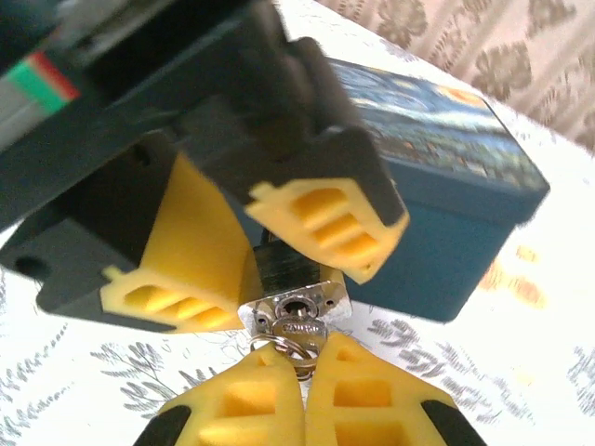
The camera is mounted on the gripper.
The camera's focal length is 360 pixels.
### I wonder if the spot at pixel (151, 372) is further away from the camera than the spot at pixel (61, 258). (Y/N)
Y.

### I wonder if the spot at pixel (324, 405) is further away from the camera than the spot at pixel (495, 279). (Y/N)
N.

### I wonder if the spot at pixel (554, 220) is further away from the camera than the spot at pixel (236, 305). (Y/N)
Y.

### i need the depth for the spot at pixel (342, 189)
Approx. 67 mm.

